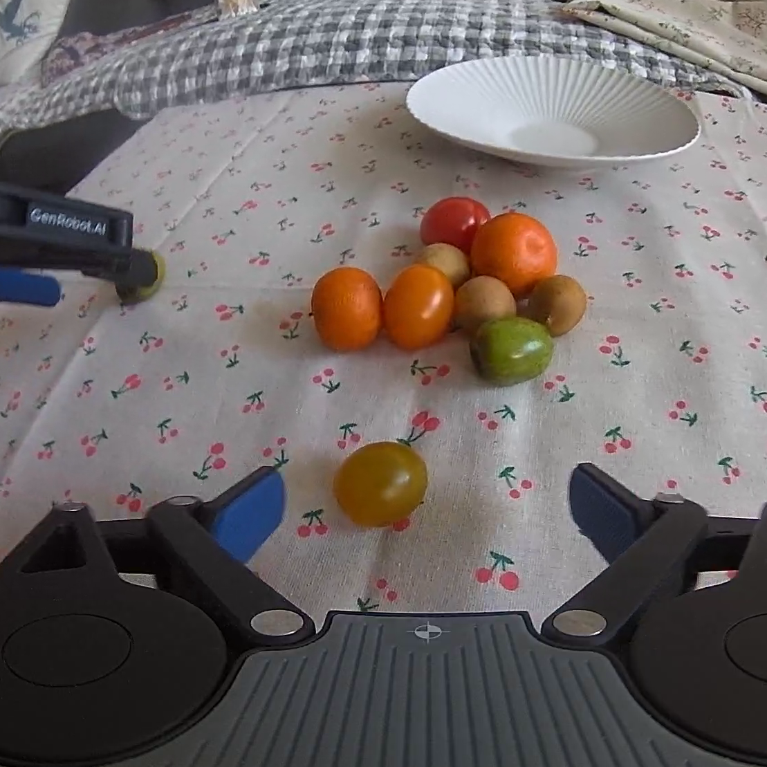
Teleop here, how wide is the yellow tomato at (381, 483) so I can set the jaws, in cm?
Approx. 3.3 cm.

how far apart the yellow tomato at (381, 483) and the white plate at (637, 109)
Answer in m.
Approx. 0.354 m.

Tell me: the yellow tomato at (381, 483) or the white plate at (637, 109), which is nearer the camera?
The yellow tomato.

